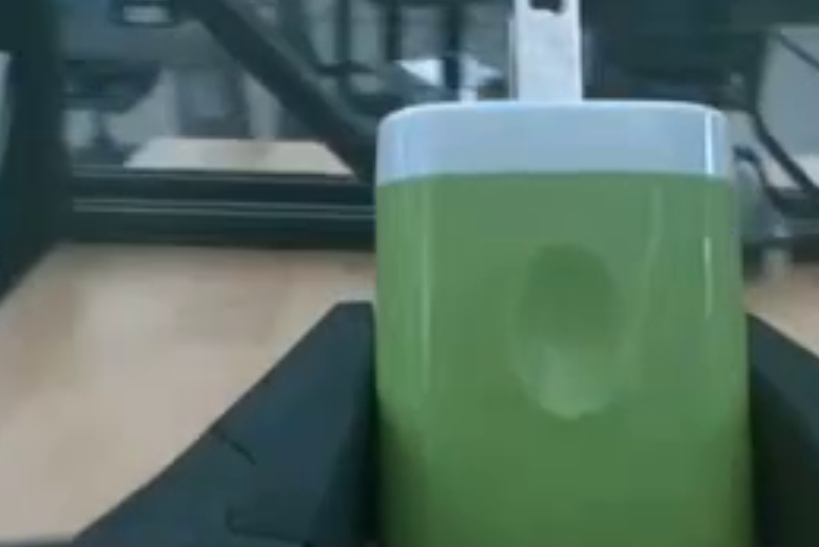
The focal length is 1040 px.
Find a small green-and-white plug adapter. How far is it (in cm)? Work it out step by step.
Location: (567, 384)
Edge pixels: (378, 270), (738, 261)
Size in pixels = sqrt((738 - 378)^2 + (270 - 261)^2) = 360 px
Physical size: about 3.1 cm
Distance = focal length * physical size / size in pixels = 1040 * 3.1 / 360 = 9.0 cm
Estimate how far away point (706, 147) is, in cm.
8.9
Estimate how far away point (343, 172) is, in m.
0.636
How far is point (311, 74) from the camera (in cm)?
55.7
